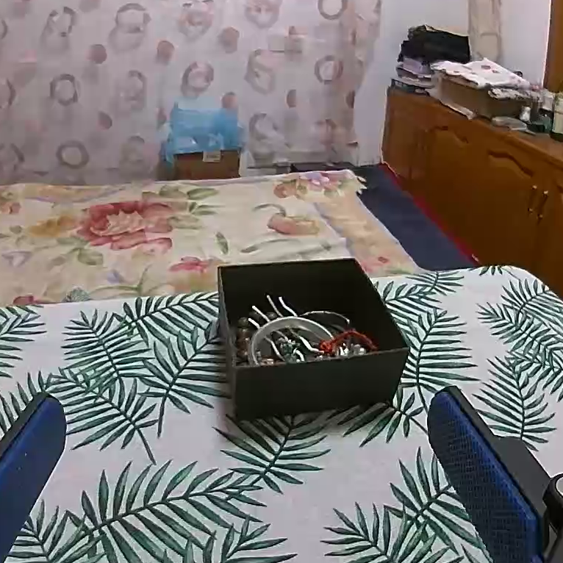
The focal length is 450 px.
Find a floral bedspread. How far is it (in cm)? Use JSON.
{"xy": [18, 242], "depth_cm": 108.8}
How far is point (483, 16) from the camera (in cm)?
172.5
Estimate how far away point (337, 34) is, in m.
1.977
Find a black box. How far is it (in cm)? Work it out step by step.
Pixel: (340, 286)
Opposite edges: (225, 343), (396, 325)
Span in the image = √((396 - 225)² + (343 - 325)²) = 172 px
True span ≈ 14.6 cm
Depth = focal length × true span / span in the image = 450 × 14.6 / 172 = 38.2 cm
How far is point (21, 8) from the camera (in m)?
1.608
